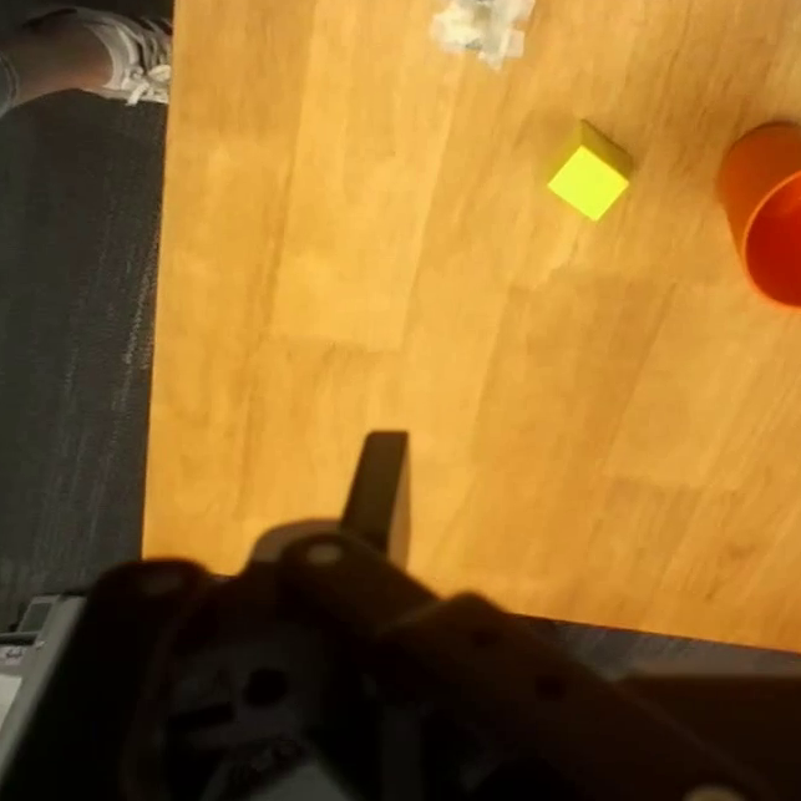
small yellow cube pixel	(x=591, y=176)
